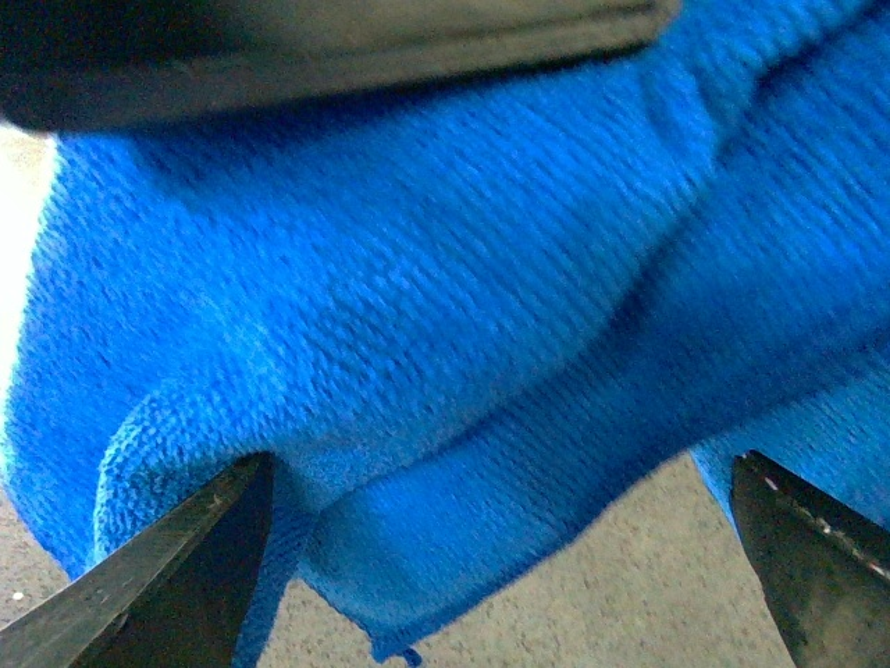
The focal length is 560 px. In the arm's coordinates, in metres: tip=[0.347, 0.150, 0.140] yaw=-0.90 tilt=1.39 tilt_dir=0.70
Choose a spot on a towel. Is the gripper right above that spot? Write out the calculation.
Towel: at (474, 299)
Going straight down, the gripper lands at: (488, 465)
Offset right in the image: about 0.002 m
Offset up in the image: about -0.007 m, ignoring height (the point only appears above the landing spot because of the viewpoint)
Image right, in the arm's axes = (cos(yaw), sin(yaw)) = (cos(-0.90), sin(-0.90)) = (0.622, -0.783)
Image up, in the arm's axes = (-sin(yaw), cos(yaw)) = (0.783, 0.622)
Move = offset right * image right + offset up * image up = 0.002 * (0.622, -0.783) + (-0.007) * (0.783, 0.622) = (-0.004, -0.006) m
New position = tip + move = (0.347, 0.150) + (-0.004, -0.006) = (0.343, 0.144) m
Distance to move = sqrt((-0.004)^2 + (-0.006)^2) = 0.007 m
Lined up (within 0.02 m)? 0.007 < 0.02, so yes
